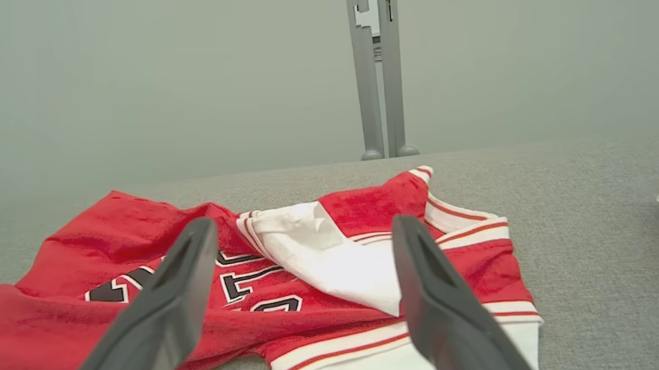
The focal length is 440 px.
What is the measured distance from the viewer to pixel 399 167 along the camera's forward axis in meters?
0.50

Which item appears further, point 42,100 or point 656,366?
point 42,100

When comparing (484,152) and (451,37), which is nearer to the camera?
(484,152)

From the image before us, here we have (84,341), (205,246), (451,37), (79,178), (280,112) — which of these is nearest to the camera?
(205,246)

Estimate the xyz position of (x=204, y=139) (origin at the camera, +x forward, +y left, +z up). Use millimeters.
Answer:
(869, 253, 91)

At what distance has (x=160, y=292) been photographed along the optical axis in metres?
0.08

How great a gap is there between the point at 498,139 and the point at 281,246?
0.62m

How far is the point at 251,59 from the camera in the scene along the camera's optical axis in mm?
788

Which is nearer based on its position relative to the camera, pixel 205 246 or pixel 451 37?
pixel 205 246

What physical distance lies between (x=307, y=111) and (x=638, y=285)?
618 mm

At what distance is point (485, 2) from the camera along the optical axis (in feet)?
2.34

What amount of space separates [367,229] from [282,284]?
0.08m

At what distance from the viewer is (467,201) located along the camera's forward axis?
0.40 metres

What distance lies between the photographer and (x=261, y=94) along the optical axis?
2.686 ft

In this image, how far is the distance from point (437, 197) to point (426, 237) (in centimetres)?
33.1

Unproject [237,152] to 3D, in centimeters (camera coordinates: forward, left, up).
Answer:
(87.8, 18.5, 6.4)

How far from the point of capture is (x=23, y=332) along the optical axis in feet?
0.93

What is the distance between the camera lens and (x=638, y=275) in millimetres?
301

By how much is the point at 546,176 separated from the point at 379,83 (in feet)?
1.41

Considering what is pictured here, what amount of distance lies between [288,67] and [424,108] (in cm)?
25.4

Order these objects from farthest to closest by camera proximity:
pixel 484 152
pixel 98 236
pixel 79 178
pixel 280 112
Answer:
pixel 79 178
pixel 280 112
pixel 484 152
pixel 98 236

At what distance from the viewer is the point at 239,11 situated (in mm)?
751

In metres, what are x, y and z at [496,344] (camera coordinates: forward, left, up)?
(0.075, -0.028, -0.027)
